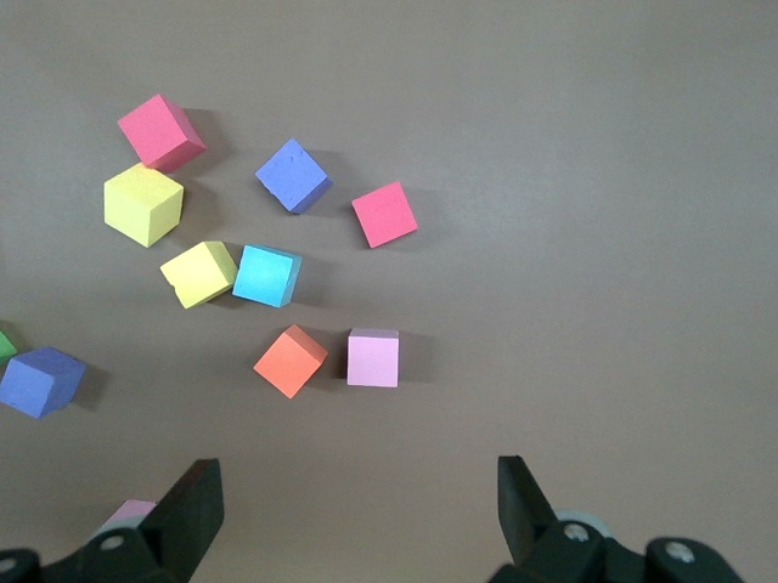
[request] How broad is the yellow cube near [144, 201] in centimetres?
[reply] 9.2
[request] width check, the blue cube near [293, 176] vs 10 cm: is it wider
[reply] No
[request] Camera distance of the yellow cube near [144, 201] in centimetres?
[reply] 52.4
